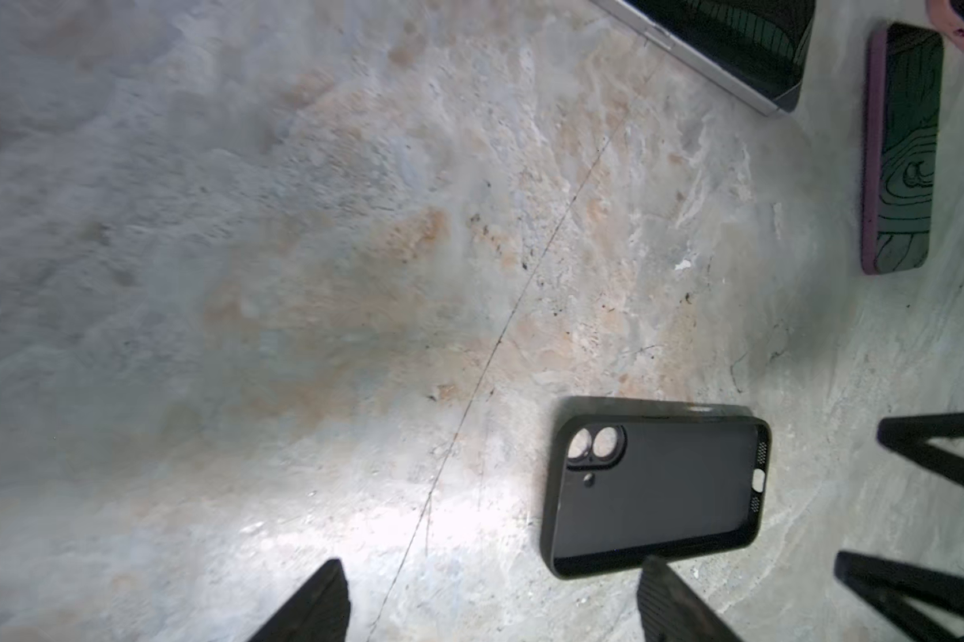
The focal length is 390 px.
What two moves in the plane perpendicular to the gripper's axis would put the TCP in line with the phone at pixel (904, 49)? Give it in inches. 10.6 inches right, then 5.5 inches up
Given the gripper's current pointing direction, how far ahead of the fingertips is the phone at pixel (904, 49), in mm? 239 millimetres
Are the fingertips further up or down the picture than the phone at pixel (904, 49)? down
